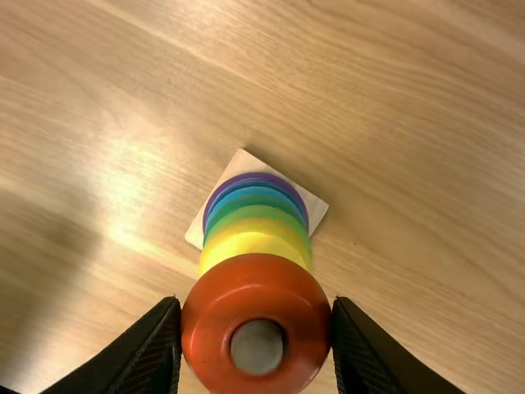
The distance of the peg at (257, 348) from the table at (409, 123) is about 23.5 cm.
Side to side, the width of the peg is about 1.4 cm.
In this image, the depth of the peg is roughly 8.3 cm.
